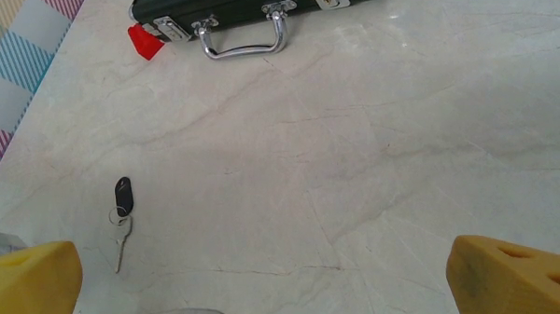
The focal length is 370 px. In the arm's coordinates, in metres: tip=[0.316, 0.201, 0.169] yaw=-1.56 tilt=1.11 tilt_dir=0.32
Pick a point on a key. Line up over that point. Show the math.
Key: pixel (123, 231)
Spot straight below the gripper: (410, 309)
Offset right in the picture ~ -0.259 m
Offset up in the picture ~ 0.084 m
Picture right, in the arm's axes = (cos(yaw), sin(yaw)) = (cos(-1.56), sin(-1.56)) = (0.011, -1.000)
Picture up, in the arm's axes = (-sin(yaw), cos(yaw)) = (1.000, 0.011)
Move = offset right * picture right + offset up * picture up = -0.259 * (0.011, -1.000) + 0.084 * (1.000, 0.011) = (0.081, 0.260) m
Target = tip + move = (0.316, 0.201) + (0.081, 0.260) = (0.397, 0.461) m
Distance to move = sqrt(0.081**2 + 0.260**2) = 0.272 m
Already lined up (within 0.02 m)? 0.272 >= 0.02, so no
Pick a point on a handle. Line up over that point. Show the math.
Handle: pixel (274, 12)
Spot straight below the gripper: (410, 309)
Offset right in the picture ~ -0.056 m
Offset up in the picture ~ 0.242 m
Picture right, in the arm's axes = (cos(yaw), sin(yaw)) = (cos(-1.56), sin(-1.56)) = (0.011, -1.000)
Picture up, in the arm's axes = (-sin(yaw), cos(yaw)) = (1.000, 0.011)
Move = offset right * picture right + offset up * picture up = -0.056 * (0.011, -1.000) + 0.242 * (1.000, 0.011) = (0.241, 0.059) m
Target = tip + move = (0.316, 0.201) + (0.241, 0.059) = (0.557, 0.260) m
Distance to move = sqrt(0.241**2 + 0.059**2) = 0.248 m
Already lined up (within 0.02 m)? 0.248 >= 0.02, so no
